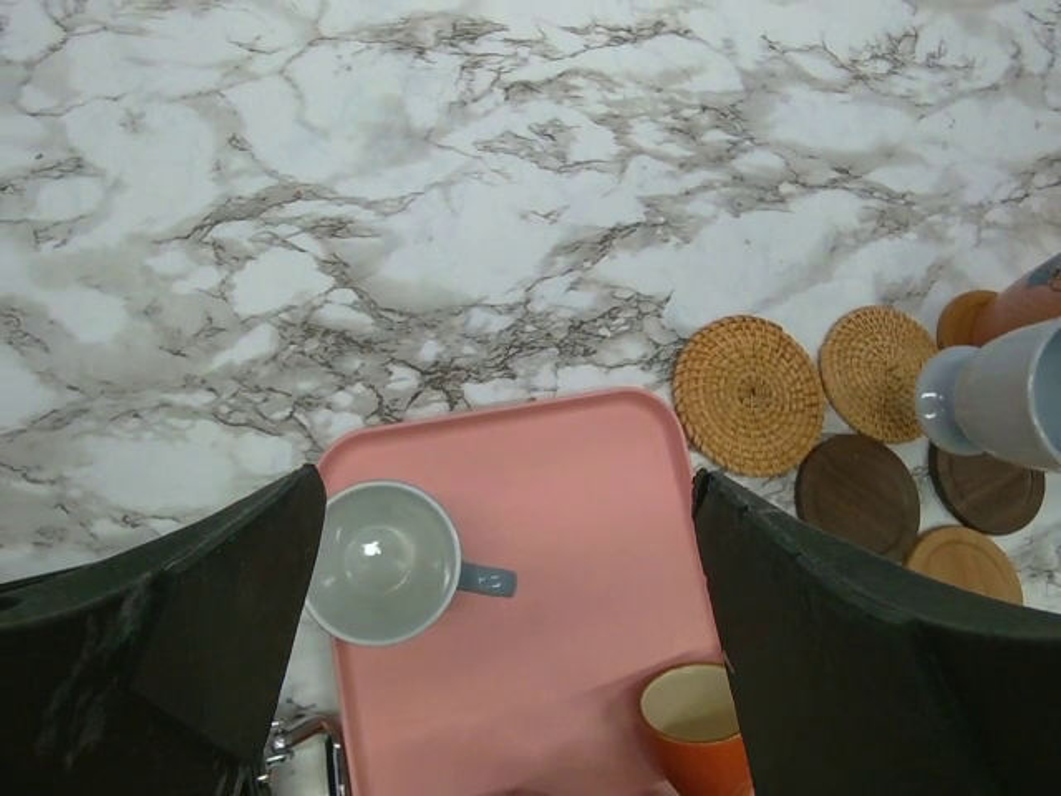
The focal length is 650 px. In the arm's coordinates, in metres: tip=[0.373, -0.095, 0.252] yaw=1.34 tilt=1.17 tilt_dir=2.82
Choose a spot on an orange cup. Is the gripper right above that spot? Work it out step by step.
Orange cup: at (687, 705)
Going straight down, the gripper lands at: (454, 538)
Offset right in the picture ~ 0.132 m
Offset up in the picture ~ -0.081 m
Picture right, in the arm's axes = (cos(yaw), sin(yaw)) = (cos(1.34), sin(1.34)) = (0.229, 0.973)
Picture up, in the arm's axes = (-sin(yaw), cos(yaw)) = (-0.973, 0.229)
Move = offset right * picture right + offset up * picture up = 0.132 * (0.229, 0.973) + (-0.081) * (-0.973, 0.229) = (0.109, 0.110) m
New position = tip + move = (0.373, -0.095) + (0.109, 0.110) = (0.482, 0.015) m
Length of the move = sqrt(0.109**2 + 0.110**2) = 0.155 m
Lined up (within 0.02 m)? 0.155 >= 0.02, so no
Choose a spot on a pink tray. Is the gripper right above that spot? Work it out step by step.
Pink tray: at (566, 490)
Going straight down, the gripper lands at: (454, 538)
Offset right in the picture ~ 0.073 m
Offset up in the picture ~ 0.037 m
Picture right, in the arm's axes = (cos(yaw), sin(yaw)) = (cos(1.34), sin(1.34)) = (0.229, 0.973)
Picture up, in the arm's axes = (-sin(yaw), cos(yaw)) = (-0.973, 0.229)
Move = offset right * picture right + offset up * picture up = 0.073 * (0.229, 0.973) + 0.037 * (-0.973, 0.229) = (-0.019, 0.080) m
New position = tip + move = (0.373, -0.095) + (-0.019, 0.080) = (0.354, -0.015) m
Length of the move = sqrt((-0.019)**2 + 0.080**2) = 0.082 m
Lined up (within 0.02 m)? 0.082 >= 0.02, so no
